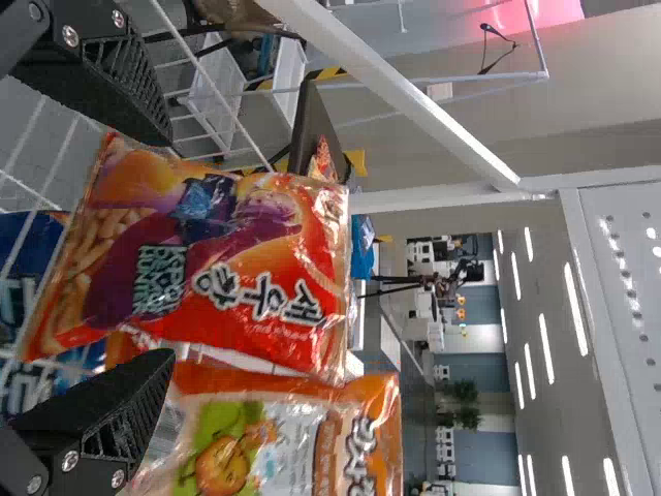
Camera distance of the point at x=615, y=217, in centimeters? Format: JSON Answer: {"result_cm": 31.9}
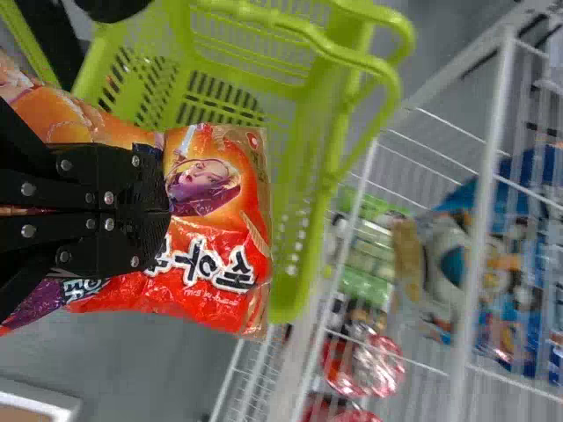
Camera distance of the point at x=449, y=322, in centimeters? Format: JSON Answer: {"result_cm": 44.6}
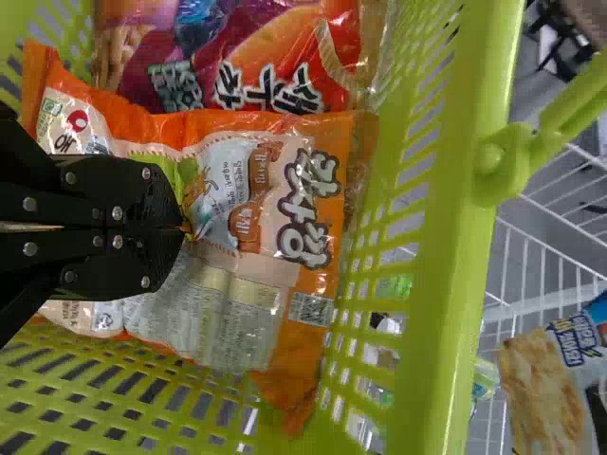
Camera distance of the point at x=3, y=144, in centimeters? Format: JSON Answer: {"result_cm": 9.4}
